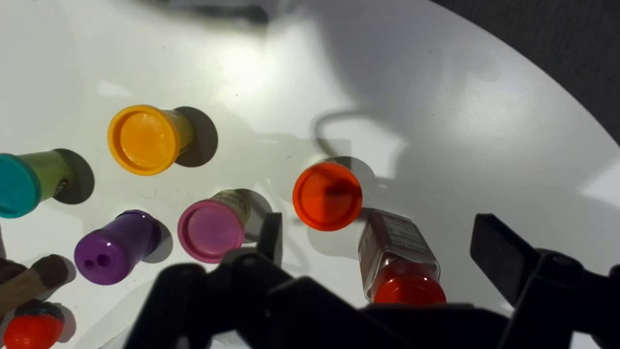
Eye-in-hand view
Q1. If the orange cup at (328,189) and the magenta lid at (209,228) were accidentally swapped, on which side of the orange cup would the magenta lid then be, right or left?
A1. right

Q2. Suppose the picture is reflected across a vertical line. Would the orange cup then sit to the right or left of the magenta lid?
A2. left

